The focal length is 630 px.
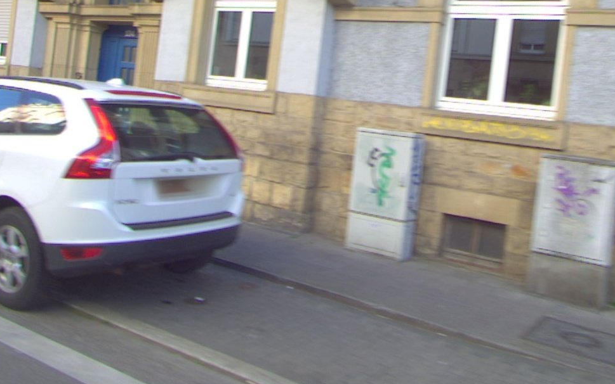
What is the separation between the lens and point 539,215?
621 centimetres

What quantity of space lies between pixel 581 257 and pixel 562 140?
1.22 m

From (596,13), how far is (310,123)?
3623 mm

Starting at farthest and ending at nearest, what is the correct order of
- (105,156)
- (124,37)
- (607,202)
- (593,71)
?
(124,37) → (593,71) → (607,202) → (105,156)

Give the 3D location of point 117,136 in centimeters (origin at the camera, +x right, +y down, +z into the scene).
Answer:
(-133, -39, 456)

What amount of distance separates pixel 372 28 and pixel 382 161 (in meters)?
1.75

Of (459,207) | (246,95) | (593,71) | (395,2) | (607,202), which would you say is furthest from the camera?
(246,95)

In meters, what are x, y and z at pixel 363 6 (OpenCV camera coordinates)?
(0.73, -2.30, 7.86)

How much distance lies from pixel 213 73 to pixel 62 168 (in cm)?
523

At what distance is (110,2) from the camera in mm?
11592

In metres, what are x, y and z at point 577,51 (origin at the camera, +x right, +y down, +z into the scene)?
(2.87, -1.43, 6.34)

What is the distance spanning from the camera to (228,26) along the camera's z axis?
11114 millimetres

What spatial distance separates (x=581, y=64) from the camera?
6325 mm

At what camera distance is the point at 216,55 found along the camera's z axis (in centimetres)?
943

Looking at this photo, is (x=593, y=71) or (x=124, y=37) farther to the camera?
(x=124, y=37)

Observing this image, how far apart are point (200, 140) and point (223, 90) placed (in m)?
3.86

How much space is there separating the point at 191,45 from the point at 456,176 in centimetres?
445

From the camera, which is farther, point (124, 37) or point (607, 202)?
point (124, 37)

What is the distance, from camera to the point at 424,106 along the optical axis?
737cm

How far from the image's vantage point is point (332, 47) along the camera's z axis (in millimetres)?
8112

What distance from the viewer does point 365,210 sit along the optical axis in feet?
24.2

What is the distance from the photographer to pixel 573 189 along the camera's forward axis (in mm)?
6057

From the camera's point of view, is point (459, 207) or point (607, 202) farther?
point (459, 207)
